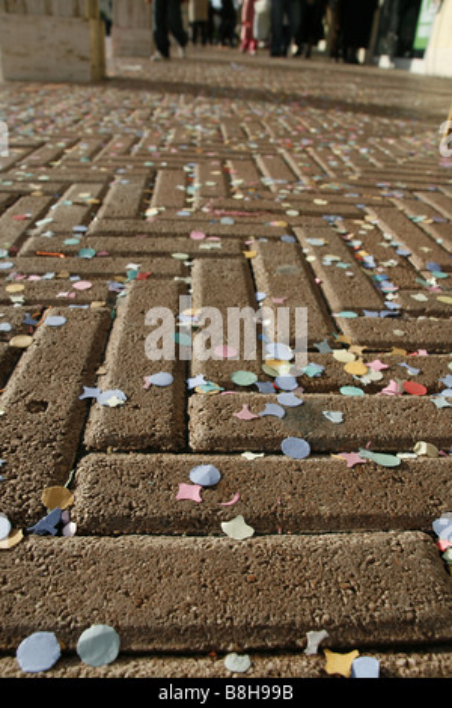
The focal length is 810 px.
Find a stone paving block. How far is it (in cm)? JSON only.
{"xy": [97, 265], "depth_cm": 74.0}
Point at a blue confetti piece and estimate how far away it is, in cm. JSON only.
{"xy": [38, 653], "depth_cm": 40.2}
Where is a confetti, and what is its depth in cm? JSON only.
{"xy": [98, 645], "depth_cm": 40.6}
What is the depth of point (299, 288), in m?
0.711
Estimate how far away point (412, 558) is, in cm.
44.9
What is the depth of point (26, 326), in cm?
62.9
